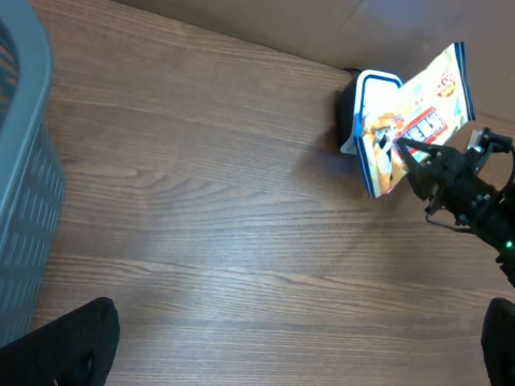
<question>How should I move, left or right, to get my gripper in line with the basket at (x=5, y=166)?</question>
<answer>Left</answer>
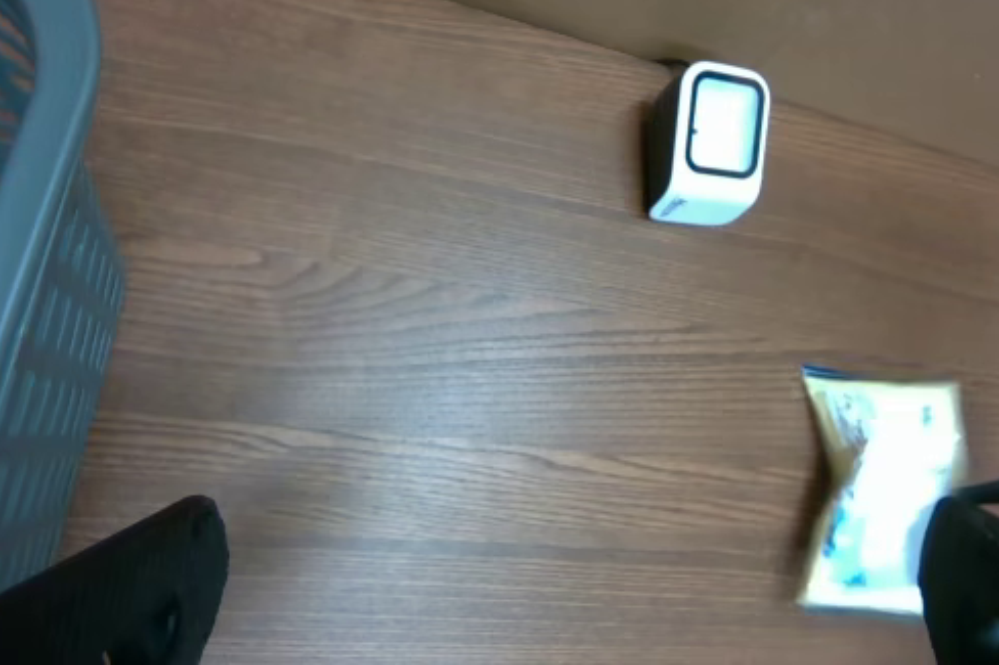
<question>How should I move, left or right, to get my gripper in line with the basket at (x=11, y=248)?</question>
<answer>Left</answer>
